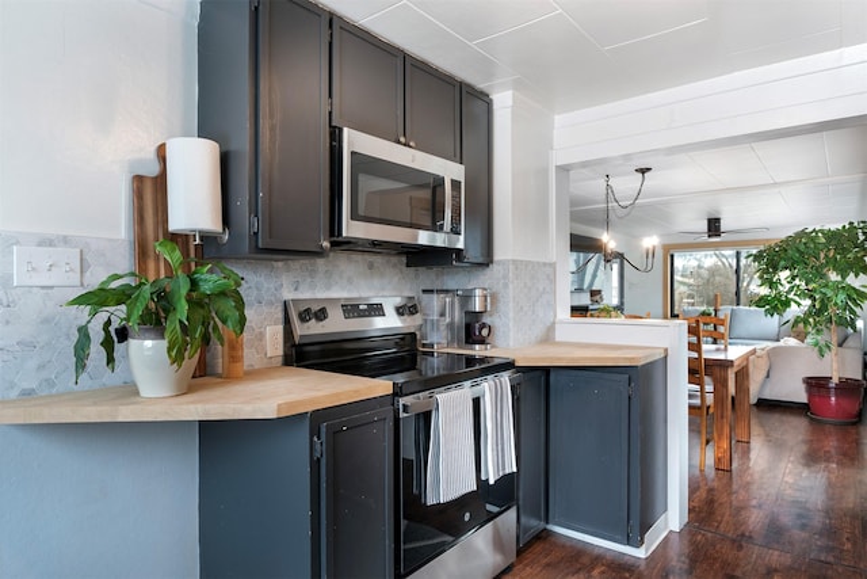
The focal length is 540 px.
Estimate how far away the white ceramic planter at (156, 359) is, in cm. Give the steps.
Endpoints: (127, 354), (199, 354)
Physical span ≈ 19.3 cm
Span in pixels = 199 − 127 = 72 px
Distance from the camera = focal length × physical span / span in pixels = 540 × 19.3 / 72 = 144.8 cm
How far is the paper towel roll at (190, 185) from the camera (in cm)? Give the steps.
Endpoints: (192, 136), (195, 233)
Physical span ≈ 29.9 cm
Span in pixels = √((195 − 192)² + (233 − 136)²) = 97 px
Distance from the camera = focal length × physical span / span in pixels = 540 × 29.9 / 97 = 166.5 cm
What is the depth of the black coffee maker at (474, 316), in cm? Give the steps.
Endpoints: (474, 287), (481, 345)
Physical span ≈ 29.1 cm
Span in pixels = √((481 − 474)² + (345 − 287)²) = 58 px
Distance from the camera = focal length × physical span / span in pixels = 540 × 29.1 / 58 = 270.9 cm
